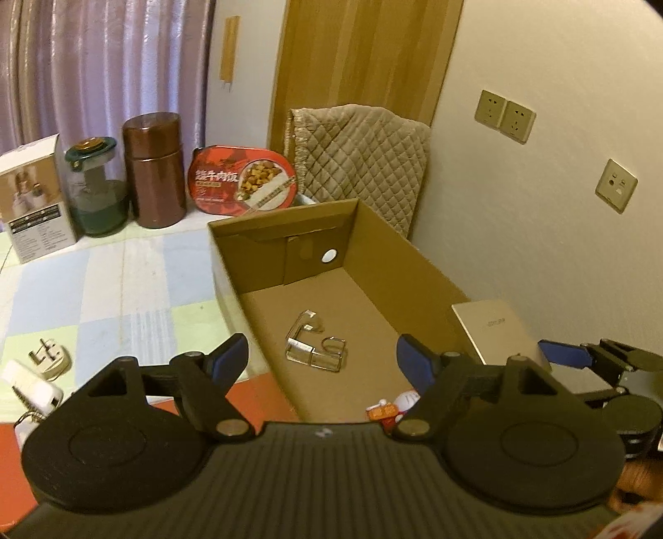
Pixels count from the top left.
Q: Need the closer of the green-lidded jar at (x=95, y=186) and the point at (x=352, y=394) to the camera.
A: Out of the green-lidded jar at (x=95, y=186) and the point at (x=352, y=394), closest to the camera is the point at (x=352, y=394).
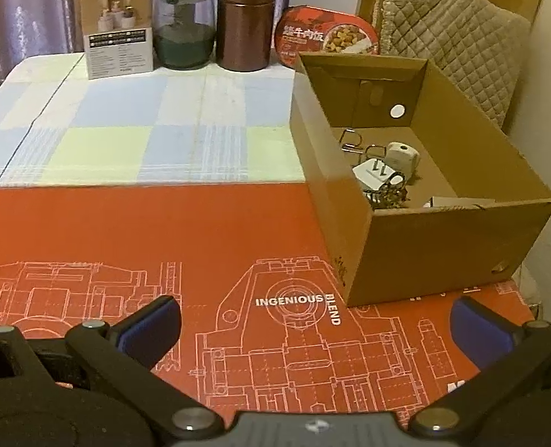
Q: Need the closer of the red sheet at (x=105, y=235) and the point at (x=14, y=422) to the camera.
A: Out of the red sheet at (x=105, y=235) and the point at (x=14, y=422), closest to the camera is the point at (x=14, y=422).
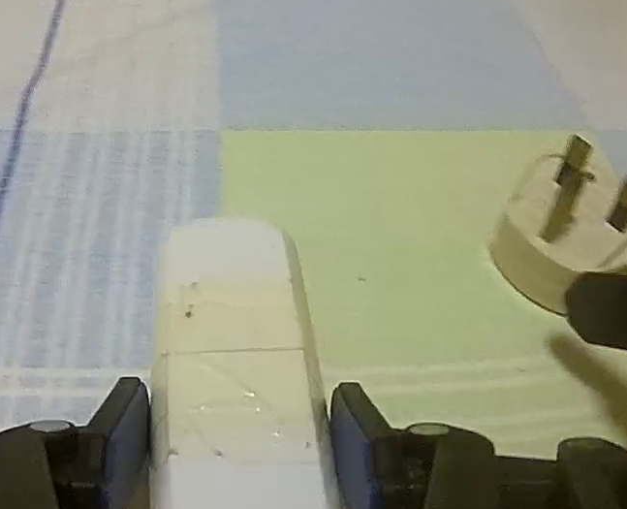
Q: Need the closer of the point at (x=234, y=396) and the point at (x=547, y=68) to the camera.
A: Out of the point at (x=234, y=396) and the point at (x=547, y=68), closest to the camera is the point at (x=234, y=396).
